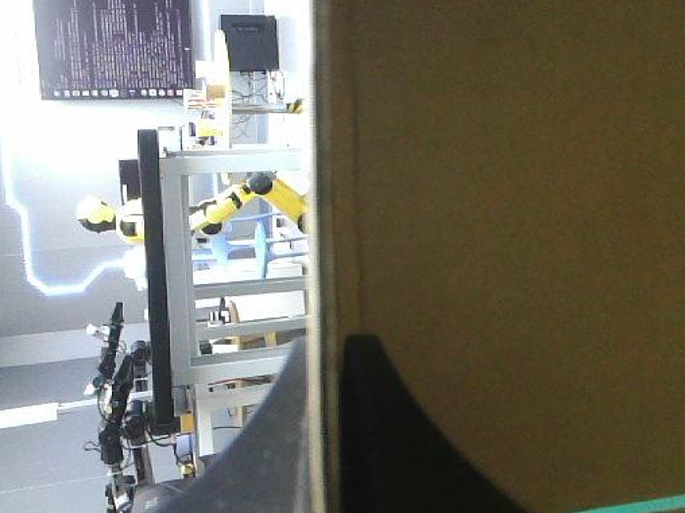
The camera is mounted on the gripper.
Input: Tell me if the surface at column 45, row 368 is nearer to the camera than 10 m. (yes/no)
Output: Yes.
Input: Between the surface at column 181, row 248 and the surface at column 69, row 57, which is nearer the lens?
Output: surface at column 181, row 248
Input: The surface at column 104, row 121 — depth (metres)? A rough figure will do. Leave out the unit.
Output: 4.5
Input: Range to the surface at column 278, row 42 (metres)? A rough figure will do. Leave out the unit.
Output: 4.0
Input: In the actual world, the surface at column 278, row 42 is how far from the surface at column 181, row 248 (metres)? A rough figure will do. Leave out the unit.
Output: 2.8
